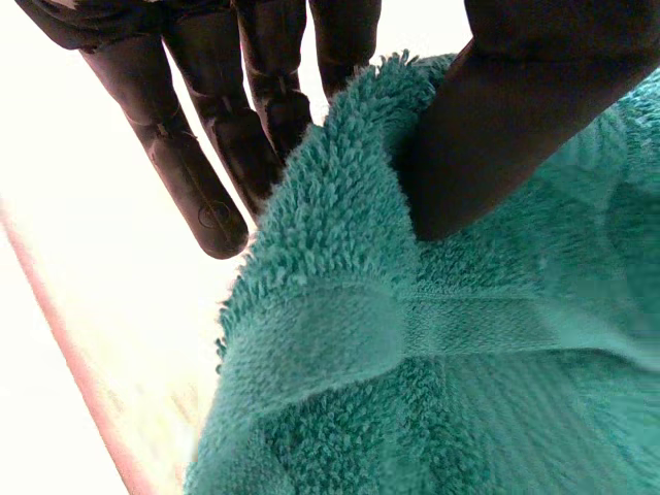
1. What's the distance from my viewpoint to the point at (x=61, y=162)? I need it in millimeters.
Its depth is about 517 millimeters.
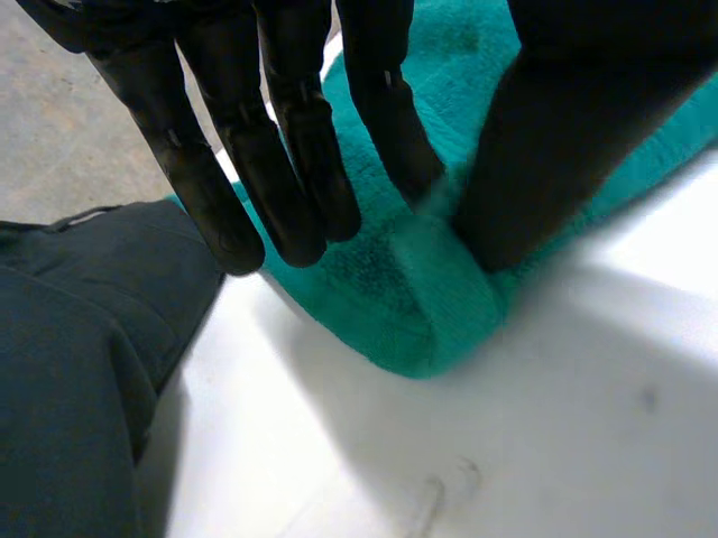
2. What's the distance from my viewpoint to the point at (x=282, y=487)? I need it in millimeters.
Its depth is about 131 millimeters.
